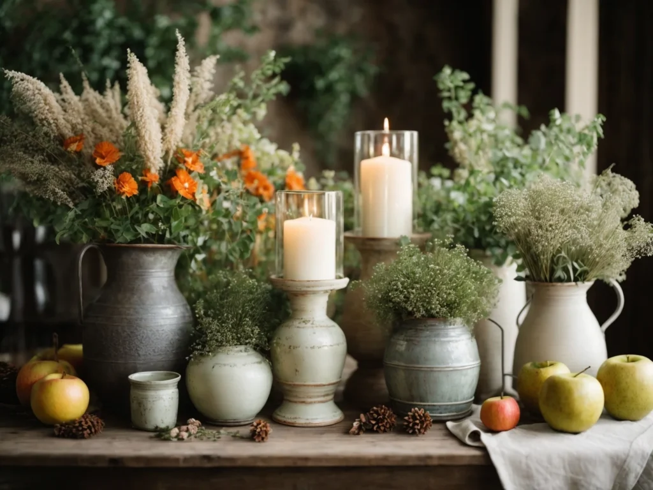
The galvanized metal pot at (134, 321) is roughly 14 cm across.
The camera sees the stone candle holder at (367, 325) at a depth of 145 cm.
The green apple at (571, 402) lies at roughly 124 cm from the camera.
To fit around the white ceramic pitcher at (564, 327), the fingers should spread 14 cm.
Width-wise, the lit pillar candle at (386, 195) comes in at 7 cm.
Width-wise, the green apple at (571, 402) comes in at 7 cm.
At its longest, the lit pillar candle at (386, 195) measures roughly 15 cm.
